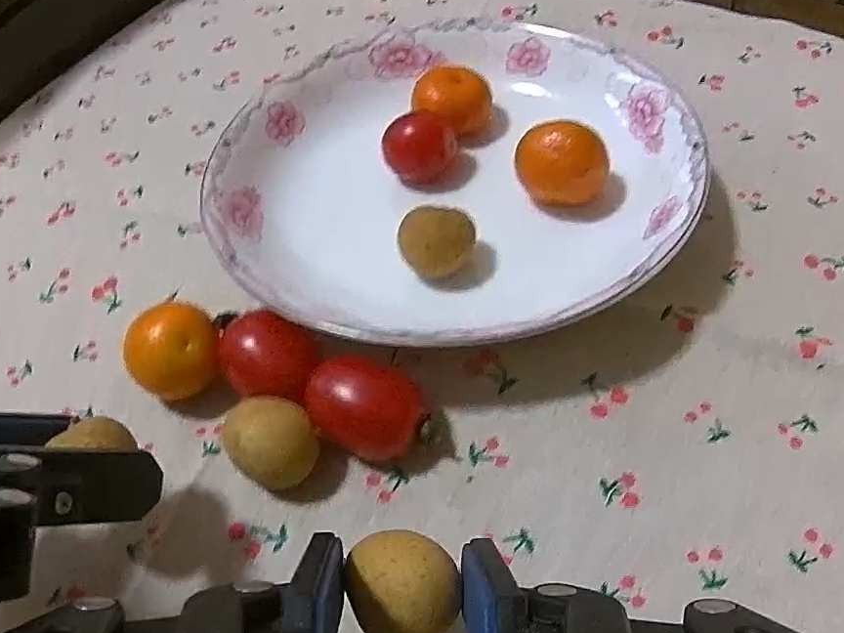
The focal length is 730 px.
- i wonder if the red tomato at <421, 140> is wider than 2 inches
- No.
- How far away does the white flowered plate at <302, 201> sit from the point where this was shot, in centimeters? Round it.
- About 28 centimeters from the camera.
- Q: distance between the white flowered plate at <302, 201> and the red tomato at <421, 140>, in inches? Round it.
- Somewhere around 2 inches.
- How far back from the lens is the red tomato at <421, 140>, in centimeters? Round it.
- It's roughly 27 centimeters from the lens.
